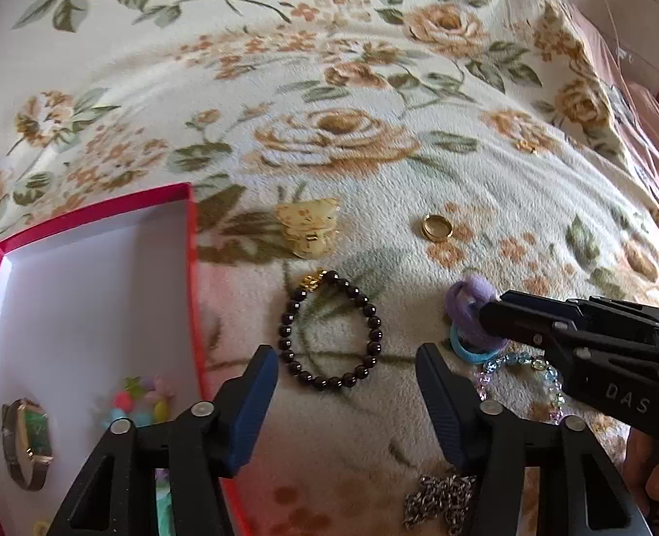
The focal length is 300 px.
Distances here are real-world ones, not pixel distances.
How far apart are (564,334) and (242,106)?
1.108 ft

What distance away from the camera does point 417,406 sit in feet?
0.452

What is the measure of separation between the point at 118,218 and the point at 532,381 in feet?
1.002

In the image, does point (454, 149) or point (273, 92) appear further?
point (273, 92)

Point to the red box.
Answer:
[187, 242]

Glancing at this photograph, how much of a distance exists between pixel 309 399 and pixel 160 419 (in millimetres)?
81

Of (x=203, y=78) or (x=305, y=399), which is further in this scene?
(x=203, y=78)

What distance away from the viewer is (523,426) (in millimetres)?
61

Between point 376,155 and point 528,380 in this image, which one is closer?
point 528,380

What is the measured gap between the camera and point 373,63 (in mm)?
367

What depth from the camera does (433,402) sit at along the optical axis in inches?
3.50

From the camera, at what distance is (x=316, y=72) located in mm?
334

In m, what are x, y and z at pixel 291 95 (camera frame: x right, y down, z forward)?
(-0.045, -0.193, 0.298)

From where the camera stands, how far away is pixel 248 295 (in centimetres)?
17.7

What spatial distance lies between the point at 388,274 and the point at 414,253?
2.6 cm

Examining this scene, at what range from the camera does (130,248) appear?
18.2 cm

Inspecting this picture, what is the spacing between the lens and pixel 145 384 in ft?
0.438

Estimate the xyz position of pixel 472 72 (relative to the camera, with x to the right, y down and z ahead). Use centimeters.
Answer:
(25.1, -35.7, 41.3)
